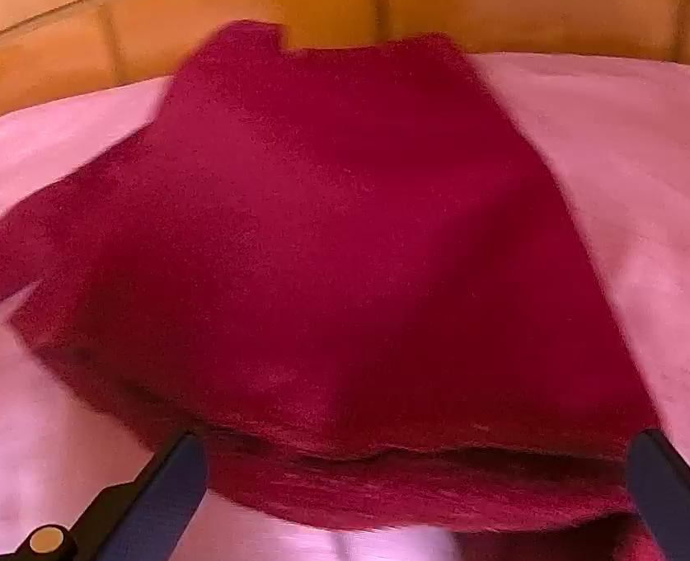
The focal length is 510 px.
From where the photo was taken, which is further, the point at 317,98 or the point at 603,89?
the point at 603,89

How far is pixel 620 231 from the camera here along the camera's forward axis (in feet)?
0.901

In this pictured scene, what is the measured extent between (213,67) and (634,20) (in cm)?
50.7

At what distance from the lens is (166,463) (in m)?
0.092

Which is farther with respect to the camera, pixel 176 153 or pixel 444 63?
pixel 444 63

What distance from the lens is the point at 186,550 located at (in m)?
0.182

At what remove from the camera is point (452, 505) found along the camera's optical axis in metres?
0.147

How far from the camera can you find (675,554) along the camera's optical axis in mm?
70

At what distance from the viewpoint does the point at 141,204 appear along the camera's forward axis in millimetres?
268

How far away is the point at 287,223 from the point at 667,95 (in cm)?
45.4

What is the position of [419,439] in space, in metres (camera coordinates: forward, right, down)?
(0.150, 0.022, 0.048)

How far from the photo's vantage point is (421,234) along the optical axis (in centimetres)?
23.1

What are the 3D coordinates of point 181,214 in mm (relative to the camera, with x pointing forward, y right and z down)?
(251, -84, -33)

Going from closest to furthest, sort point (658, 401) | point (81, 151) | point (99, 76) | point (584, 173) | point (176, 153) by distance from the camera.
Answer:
point (658, 401)
point (176, 153)
point (584, 173)
point (81, 151)
point (99, 76)

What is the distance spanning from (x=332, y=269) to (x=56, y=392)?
155 millimetres

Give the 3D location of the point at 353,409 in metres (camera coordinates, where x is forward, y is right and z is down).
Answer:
(0.173, 0.002, 0.044)

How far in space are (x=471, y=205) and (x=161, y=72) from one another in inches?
23.28

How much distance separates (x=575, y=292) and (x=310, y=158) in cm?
14.4

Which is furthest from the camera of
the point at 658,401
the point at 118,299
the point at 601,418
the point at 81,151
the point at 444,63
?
the point at 81,151

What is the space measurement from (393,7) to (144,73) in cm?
36.5

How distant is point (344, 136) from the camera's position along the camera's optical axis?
26.9cm

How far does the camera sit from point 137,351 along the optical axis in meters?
0.208

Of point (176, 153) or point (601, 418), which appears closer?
point (601, 418)
